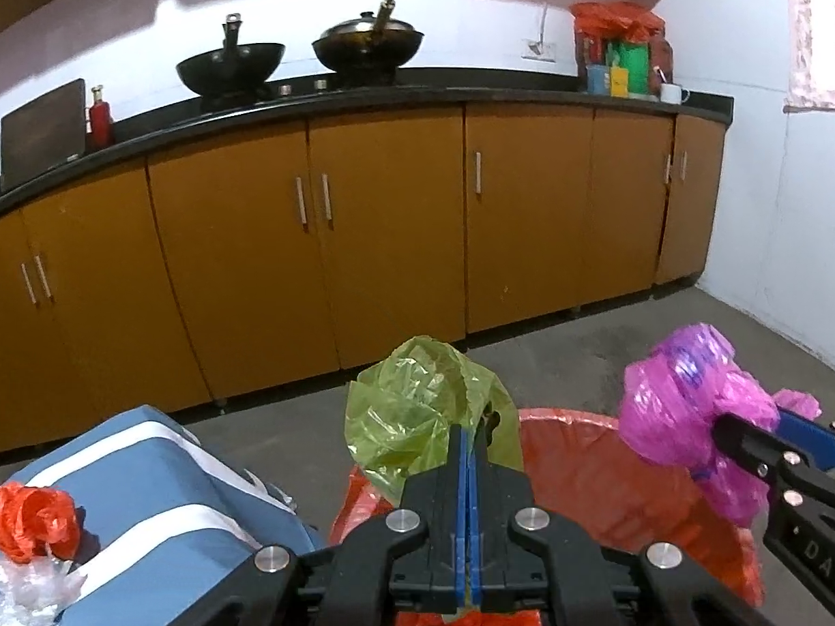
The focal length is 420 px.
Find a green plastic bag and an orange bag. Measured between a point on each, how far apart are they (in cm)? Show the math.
Green plastic bag: at (403, 409), depth ≈ 12.7 cm
Orange bag: at (627, 501), depth ≈ 33.3 cm
Difference across the image ≈ 20.4 cm
Depth difference = 33.3 - 12.7 = 20.6 cm
Total distance = sqrt(difference across the image^2 + depth difference^2) = sqrt(20.4^2 + 20.6^2) = 29.0 cm
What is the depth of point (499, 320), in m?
1.27
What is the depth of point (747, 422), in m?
0.14
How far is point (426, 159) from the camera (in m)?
0.94
